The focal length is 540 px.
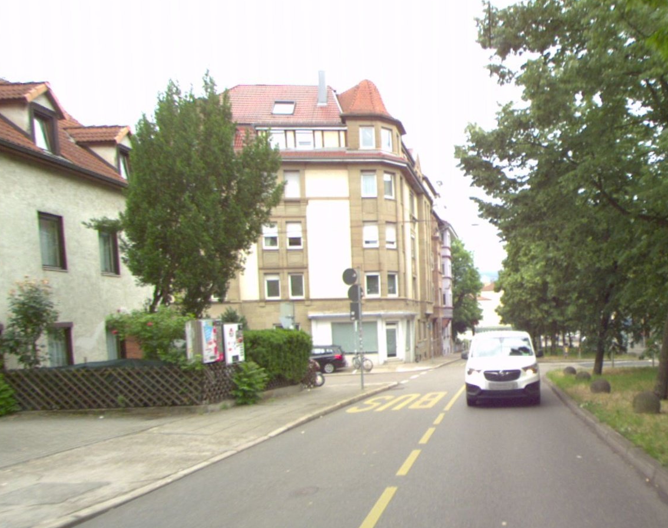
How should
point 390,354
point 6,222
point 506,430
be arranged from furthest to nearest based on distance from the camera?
1. point 390,354
2. point 6,222
3. point 506,430

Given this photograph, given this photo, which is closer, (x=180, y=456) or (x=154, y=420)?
(x=180, y=456)

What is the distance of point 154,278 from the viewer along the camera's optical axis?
15.8m

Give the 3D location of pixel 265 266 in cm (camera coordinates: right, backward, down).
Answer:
(-378, -3687, 28)

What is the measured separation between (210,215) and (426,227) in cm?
3073

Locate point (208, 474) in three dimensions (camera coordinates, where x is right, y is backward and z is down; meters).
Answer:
(-1.73, -8.13, 3.04)

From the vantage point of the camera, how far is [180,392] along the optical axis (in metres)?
14.6

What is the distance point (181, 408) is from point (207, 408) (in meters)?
2.53

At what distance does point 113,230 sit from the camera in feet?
56.5

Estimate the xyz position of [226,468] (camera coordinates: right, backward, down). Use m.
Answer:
(-1.54, -8.46, 3.10)

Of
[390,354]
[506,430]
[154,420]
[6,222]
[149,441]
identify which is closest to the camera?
[506,430]

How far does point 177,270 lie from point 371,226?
839 inches

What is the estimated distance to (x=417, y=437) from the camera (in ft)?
30.2

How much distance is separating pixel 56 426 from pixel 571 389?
1237 centimetres

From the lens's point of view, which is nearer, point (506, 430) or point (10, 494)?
point (10, 494)

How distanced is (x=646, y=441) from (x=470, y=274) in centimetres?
6798

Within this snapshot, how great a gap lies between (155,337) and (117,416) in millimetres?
2075

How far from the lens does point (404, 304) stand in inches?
1426

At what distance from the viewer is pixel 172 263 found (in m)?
16.2

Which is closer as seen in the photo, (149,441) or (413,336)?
(149,441)

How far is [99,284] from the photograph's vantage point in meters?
19.3

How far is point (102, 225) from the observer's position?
56.5 ft

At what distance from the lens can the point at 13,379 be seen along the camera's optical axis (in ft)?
47.7
